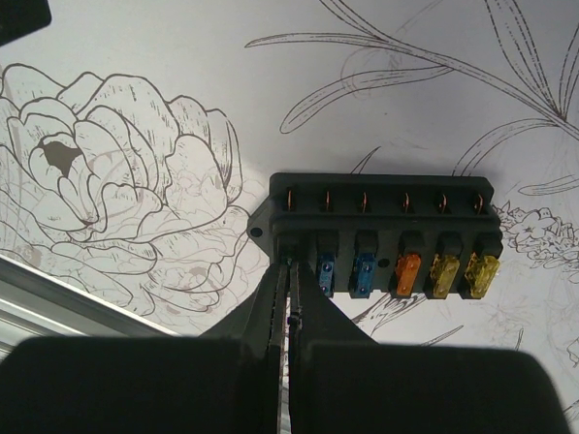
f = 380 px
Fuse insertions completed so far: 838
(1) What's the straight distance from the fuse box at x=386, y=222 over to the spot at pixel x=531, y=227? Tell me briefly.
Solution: approx 84 millimetres
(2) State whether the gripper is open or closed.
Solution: Closed or nearly closed
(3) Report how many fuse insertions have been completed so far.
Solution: 838 fuse insertions have been completed so far.
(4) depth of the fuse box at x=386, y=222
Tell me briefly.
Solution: The fuse box at x=386, y=222 sits about 147 millimetres away.
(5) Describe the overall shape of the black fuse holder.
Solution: Long and roughly rectangular
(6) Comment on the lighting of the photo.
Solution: The lighting is uneven, with a brighter area on the upper surface and darker areas toward the edges.
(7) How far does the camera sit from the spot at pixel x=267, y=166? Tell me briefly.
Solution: That's 160 millimetres.
